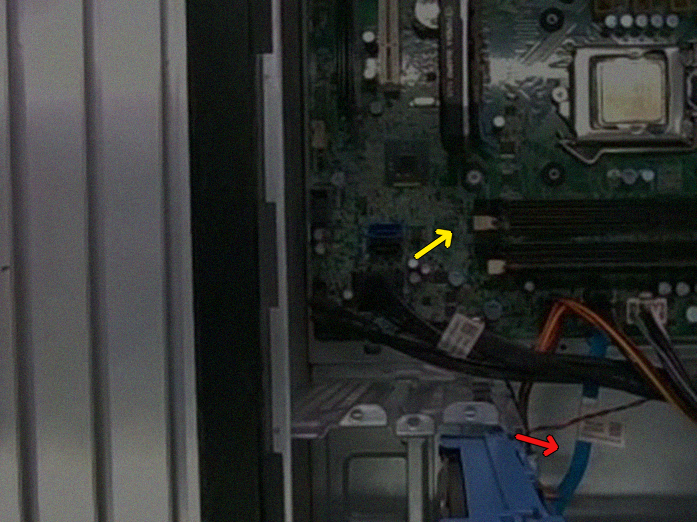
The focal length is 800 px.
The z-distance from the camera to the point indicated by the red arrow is 0.354 m.
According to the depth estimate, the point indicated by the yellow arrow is 0.391 m from the camera.
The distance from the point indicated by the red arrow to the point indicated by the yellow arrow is 0.116 m.
